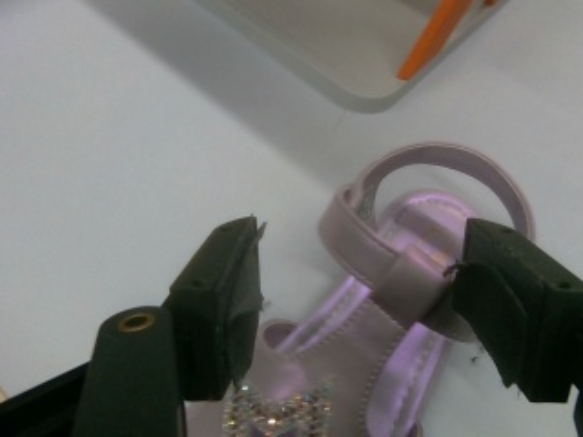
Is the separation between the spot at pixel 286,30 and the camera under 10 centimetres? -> No.
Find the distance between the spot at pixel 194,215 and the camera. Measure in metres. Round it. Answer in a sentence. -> From the viewpoint of this photo, the spot at pixel 194,215 is 0.19 metres away.
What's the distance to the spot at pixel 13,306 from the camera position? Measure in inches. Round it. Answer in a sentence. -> The estimated depth of the spot at pixel 13,306 from the camera is 7 inches.
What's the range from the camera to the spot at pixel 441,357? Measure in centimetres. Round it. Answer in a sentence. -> Measured from the camera, the spot at pixel 441,357 is 16 centimetres away.
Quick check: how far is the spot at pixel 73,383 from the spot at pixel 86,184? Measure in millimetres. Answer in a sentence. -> The distance separating the spot at pixel 73,383 and the spot at pixel 86,184 is roughly 152 millimetres.
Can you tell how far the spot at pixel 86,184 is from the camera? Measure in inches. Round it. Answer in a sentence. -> Looking through the camera, the spot at pixel 86,184 is about 8 inches away.
